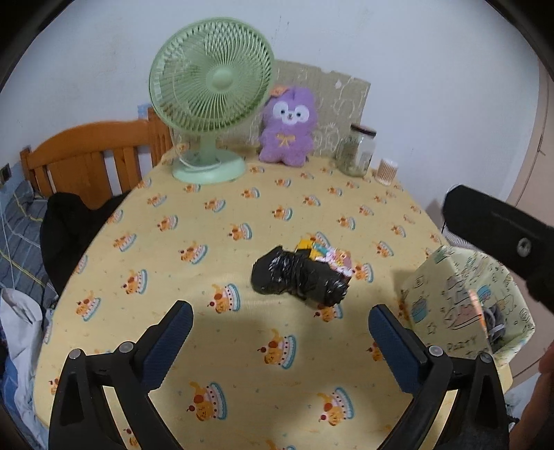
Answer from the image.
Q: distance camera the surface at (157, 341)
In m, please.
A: 0.069 meters
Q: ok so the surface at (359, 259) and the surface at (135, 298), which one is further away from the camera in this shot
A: The surface at (359, 259)
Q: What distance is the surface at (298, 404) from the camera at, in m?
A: 0.151 meters
